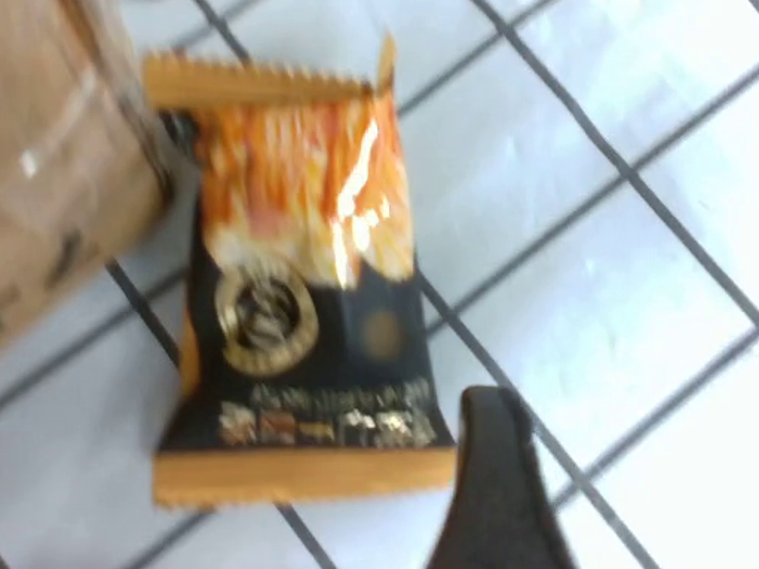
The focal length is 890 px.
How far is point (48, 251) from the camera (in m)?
0.155
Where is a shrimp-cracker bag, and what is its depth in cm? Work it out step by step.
Location: (309, 403)
Endpoints: (279, 71), (305, 498)
Span in the image = √((305 − 279)² + (498 − 71)²) = 428 px
Actual span ≈ 8.0 cm
Depth = focal length × actual span / span in the image = 890 × 8.0 / 428 = 16.6 cm
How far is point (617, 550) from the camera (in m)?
0.178
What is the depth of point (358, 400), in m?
0.170
